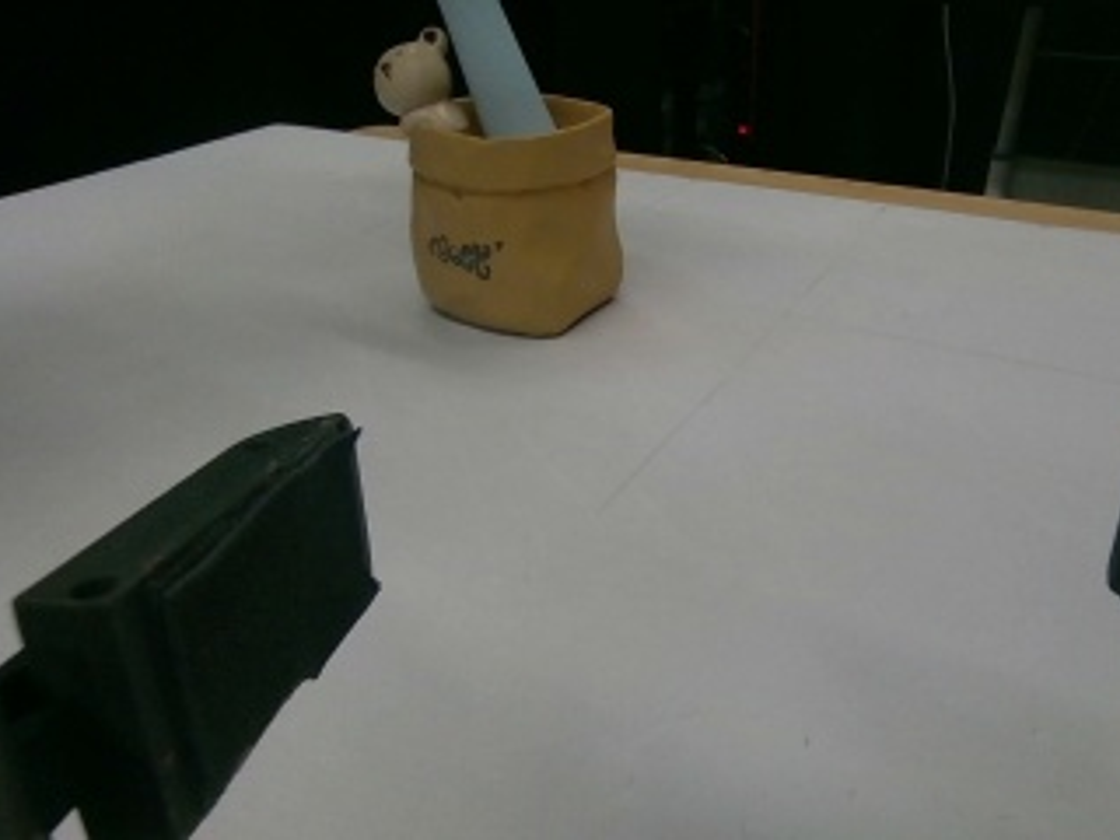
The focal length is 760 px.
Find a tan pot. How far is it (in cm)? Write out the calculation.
Position in the image: (519, 253)
Edge pixels: (410, 224), (613, 211)
Span in pixels = √((613 − 410)² + (224 − 211)²) = 203 px
True span ≈ 7.9 cm
Depth = focal length × true span ÷ span in pixels = 760 × 7.9 ÷ 203 = 29.6 cm
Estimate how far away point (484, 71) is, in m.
0.273
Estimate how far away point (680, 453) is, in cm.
23.5
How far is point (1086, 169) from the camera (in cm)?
150.9
